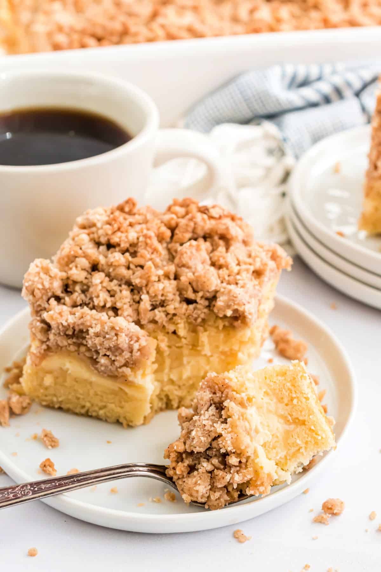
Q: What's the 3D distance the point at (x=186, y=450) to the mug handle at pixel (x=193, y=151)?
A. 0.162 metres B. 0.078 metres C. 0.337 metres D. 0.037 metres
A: A
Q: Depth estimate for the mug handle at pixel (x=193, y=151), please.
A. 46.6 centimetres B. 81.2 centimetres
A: A
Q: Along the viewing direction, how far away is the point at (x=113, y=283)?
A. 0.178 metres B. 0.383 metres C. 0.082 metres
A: B
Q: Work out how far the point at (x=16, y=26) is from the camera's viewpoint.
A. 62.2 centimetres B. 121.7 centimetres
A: A
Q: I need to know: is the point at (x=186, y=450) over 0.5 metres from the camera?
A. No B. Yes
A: A
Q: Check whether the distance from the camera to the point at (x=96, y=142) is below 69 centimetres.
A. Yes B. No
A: A
